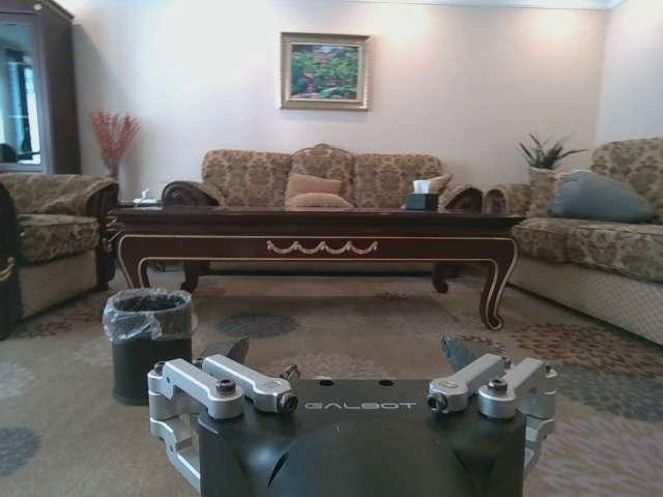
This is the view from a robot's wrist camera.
Relative to the camera, the spot at 155,100 sits at a depth of 358 centimeters.
From the camera's viewpoint, the closer of the spot at 602,331 and the bin seen at 150,342 is the bin seen at 150,342.
Checking the spot at 559,41 against the spot at 641,297, the one with less depth is the spot at 641,297.
The spot at 498,64 lies at a distance from the bin seen at 150,342 of about 383 centimeters.
Given the spot at 498,64 and the spot at 585,417, the farther one from the lens is the spot at 498,64.
The distance from the camera to the spot at 95,295 is 227 centimeters.
The direct distance between the spot at 641,297 and the spot at 155,100 works out to 373 centimeters.
The distance from the spot at 559,41 to the spot at 585,417 is 380 centimeters.
